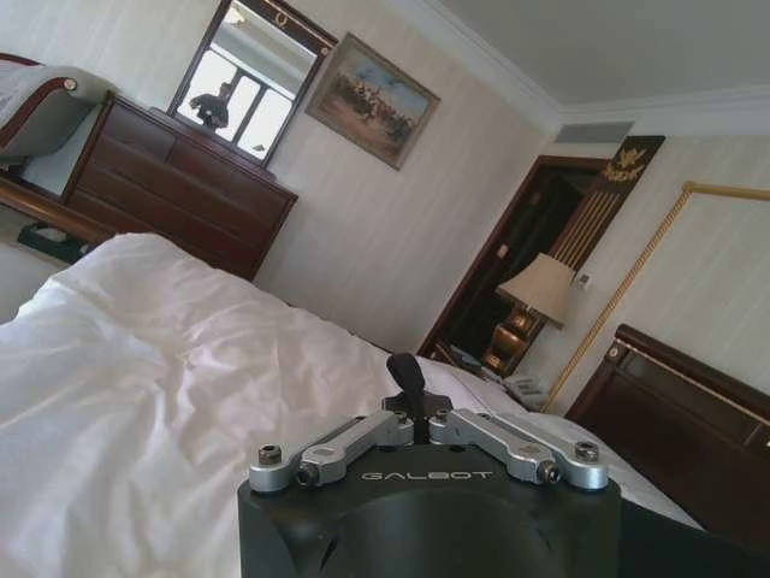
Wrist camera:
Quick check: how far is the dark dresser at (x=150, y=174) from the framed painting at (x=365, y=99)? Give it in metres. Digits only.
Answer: 1.51
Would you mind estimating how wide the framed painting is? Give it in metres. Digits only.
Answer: 0.77
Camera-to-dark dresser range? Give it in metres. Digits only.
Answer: 2.70
